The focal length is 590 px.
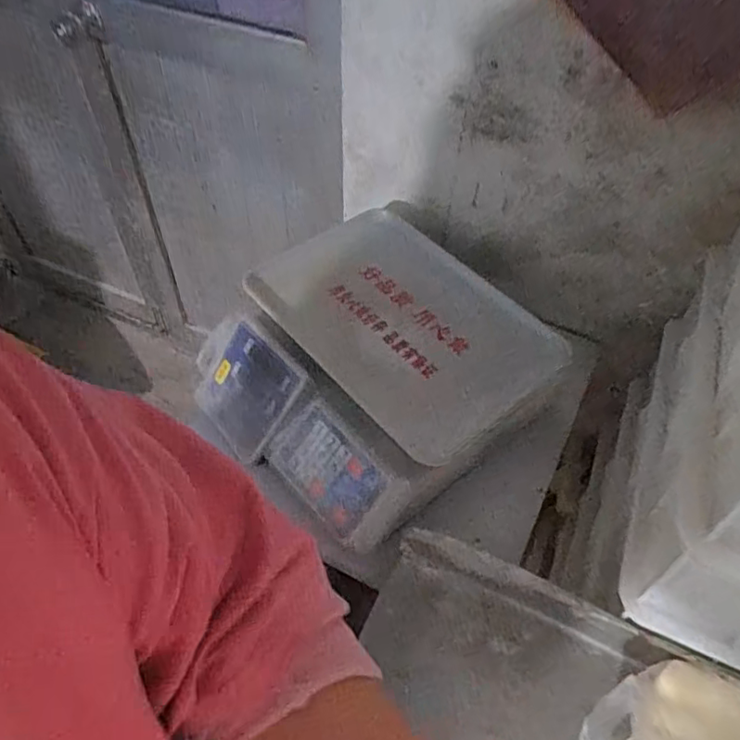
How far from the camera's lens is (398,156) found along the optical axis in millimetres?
811

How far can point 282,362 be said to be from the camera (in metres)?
0.66

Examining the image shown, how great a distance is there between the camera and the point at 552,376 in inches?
25.34

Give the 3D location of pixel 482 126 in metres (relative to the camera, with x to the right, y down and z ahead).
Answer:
(0.141, -0.304, 0.734)

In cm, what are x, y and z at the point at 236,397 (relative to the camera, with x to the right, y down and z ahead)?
(-15.8, 3.2, 69.6)

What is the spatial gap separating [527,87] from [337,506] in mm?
513

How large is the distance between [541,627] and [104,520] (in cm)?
45.0

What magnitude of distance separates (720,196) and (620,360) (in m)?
0.25

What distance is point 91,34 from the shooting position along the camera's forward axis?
101.2 cm

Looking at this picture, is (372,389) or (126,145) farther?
(126,145)

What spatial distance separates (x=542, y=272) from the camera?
2.631ft

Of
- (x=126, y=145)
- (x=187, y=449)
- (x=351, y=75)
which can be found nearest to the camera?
(x=187, y=449)

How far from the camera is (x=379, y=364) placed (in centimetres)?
64.4

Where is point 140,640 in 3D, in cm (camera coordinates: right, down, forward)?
(-9.2, 10.8, 23.5)

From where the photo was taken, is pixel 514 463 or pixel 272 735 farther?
pixel 514 463

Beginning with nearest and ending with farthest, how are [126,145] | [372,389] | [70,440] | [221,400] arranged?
[70,440] < [372,389] < [221,400] < [126,145]

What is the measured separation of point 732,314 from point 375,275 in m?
0.38

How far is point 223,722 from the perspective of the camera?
265 mm

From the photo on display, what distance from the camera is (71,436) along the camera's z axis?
0.720ft

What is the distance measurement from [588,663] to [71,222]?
1570 mm

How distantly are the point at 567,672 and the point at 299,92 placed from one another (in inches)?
32.17

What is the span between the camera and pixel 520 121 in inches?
27.66

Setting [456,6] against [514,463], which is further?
[456,6]
